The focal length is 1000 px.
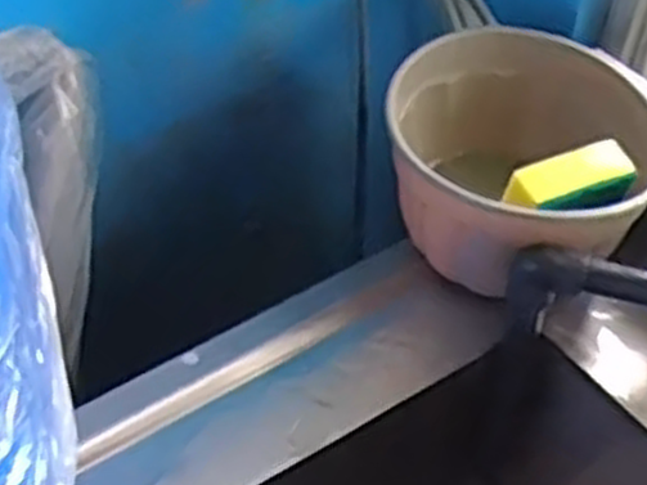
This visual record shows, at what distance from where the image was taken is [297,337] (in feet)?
2.114

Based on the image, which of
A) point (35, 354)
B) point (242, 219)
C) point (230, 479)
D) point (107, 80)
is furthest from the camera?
point (242, 219)

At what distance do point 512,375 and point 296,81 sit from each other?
28.5 centimetres

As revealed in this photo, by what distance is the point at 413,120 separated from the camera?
691 millimetres

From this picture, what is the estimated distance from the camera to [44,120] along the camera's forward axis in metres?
0.618

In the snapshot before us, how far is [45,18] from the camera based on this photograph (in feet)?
1.994

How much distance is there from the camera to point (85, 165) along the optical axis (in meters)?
0.654

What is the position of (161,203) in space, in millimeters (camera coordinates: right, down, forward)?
(-129, -31, 790)

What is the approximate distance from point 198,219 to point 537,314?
12.63 inches

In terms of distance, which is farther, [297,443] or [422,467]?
[422,467]

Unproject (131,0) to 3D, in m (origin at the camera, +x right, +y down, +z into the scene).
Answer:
(-0.126, -0.158, 0.641)

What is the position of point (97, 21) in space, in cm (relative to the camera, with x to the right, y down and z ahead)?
(-14.8, -14.4, 63.8)

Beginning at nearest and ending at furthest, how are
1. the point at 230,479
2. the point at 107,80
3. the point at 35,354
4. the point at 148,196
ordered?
the point at 35,354 < the point at 230,479 < the point at 107,80 < the point at 148,196

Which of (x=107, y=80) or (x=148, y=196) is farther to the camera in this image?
(x=148, y=196)

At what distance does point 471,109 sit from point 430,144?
0.040 m

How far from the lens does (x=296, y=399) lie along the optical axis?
2.037ft

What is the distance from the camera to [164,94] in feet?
2.404

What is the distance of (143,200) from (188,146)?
0.055 metres

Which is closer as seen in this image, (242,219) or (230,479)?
(230,479)

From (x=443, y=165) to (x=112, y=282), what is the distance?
0.279 meters

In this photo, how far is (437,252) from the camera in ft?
2.141

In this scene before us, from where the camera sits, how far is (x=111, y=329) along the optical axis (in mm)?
829

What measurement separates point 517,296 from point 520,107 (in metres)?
0.167
